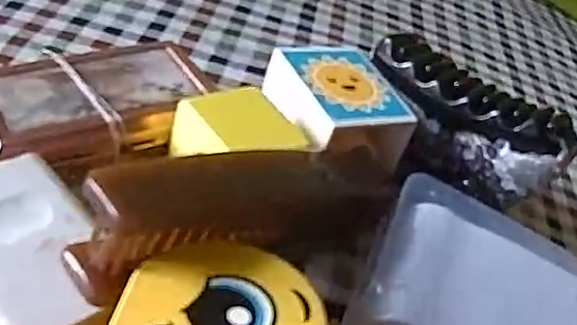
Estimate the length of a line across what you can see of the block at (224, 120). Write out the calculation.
Actual size ≈ 3.0 cm
Edges: (173, 124), (284, 117)
Size in the image = √((284 - 173)² + (124 - 117)²) = 111 px
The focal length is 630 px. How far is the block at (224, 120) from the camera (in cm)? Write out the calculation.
Distance from the camera = focal length × actual size / size in the image = 630 × 3.0 / 111 = 17.0 cm
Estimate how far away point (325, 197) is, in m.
0.141
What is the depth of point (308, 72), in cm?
18.0
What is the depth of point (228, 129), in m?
0.158
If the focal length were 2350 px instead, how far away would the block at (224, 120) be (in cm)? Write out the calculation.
Distance from the camera = focal length × actual size / size in the image = 2350 × 3.0 / 111 = 63.5 cm
